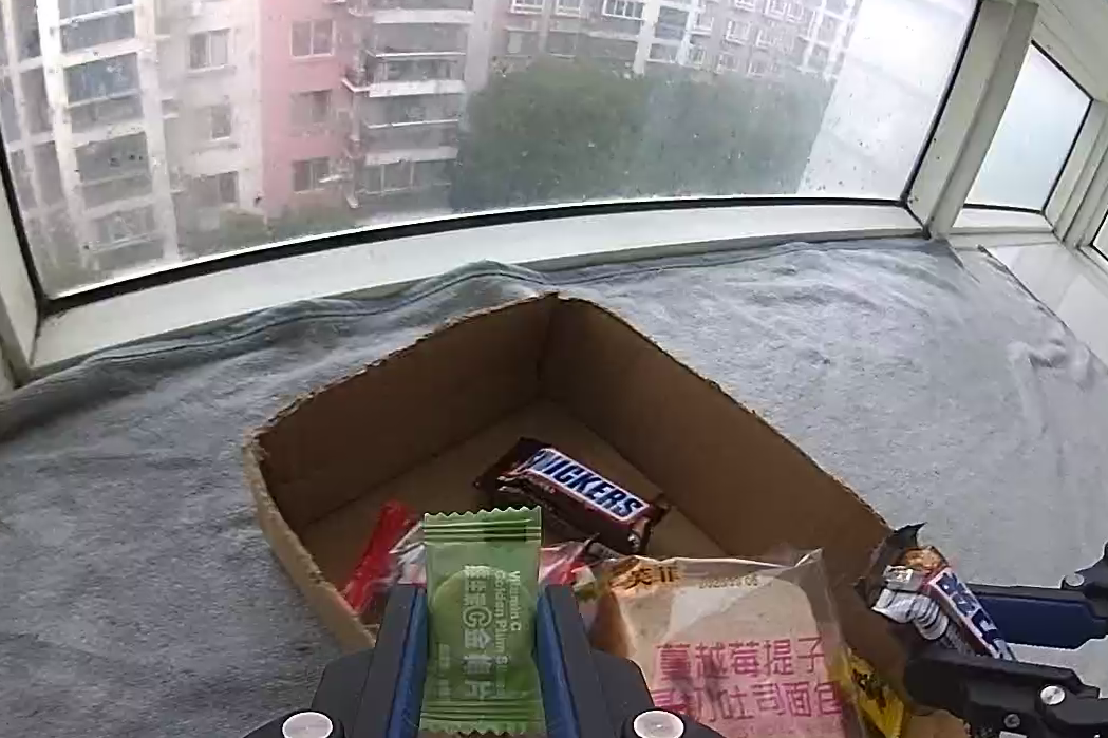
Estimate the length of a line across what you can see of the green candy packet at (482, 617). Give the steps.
Physical size ~ 4.5 cm
Edge pixels: (482, 511), (482, 732)
Apparent size = 732 - 511 = 221 px
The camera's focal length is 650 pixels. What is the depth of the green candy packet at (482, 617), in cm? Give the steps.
Distance from the camera = focal length * physical size / apparent size = 650 * 4.5 / 221 = 13.2 cm
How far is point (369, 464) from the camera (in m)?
0.263
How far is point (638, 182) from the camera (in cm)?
44.6
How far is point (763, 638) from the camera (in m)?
0.198
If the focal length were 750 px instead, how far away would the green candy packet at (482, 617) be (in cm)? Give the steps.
Distance from the camera = focal length * physical size / apparent size = 750 * 4.5 / 221 = 15.3 cm
